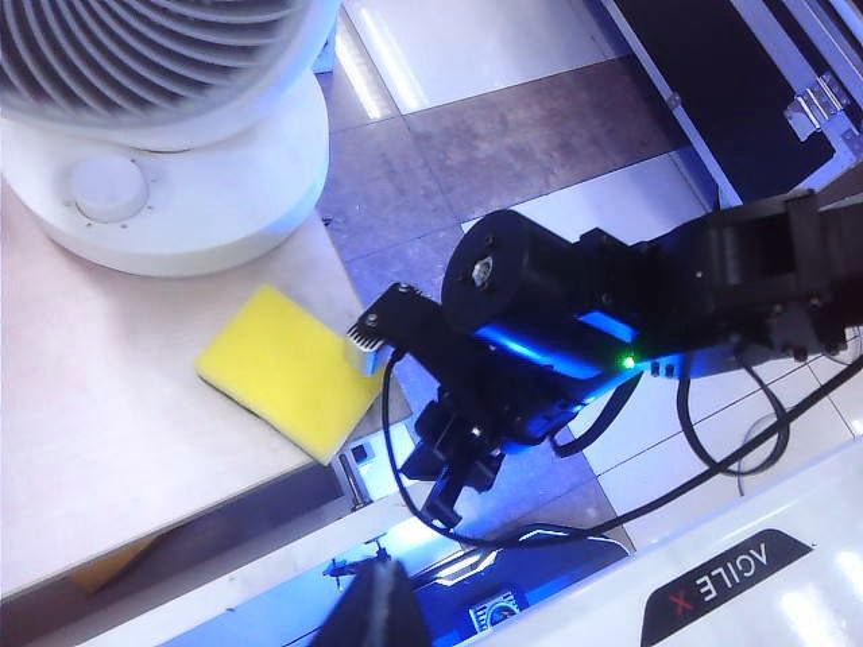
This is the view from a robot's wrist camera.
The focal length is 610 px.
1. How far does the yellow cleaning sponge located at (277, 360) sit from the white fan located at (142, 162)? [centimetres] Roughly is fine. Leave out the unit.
15
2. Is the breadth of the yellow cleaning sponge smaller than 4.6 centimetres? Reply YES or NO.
NO
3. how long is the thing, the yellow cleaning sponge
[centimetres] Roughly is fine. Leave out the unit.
10
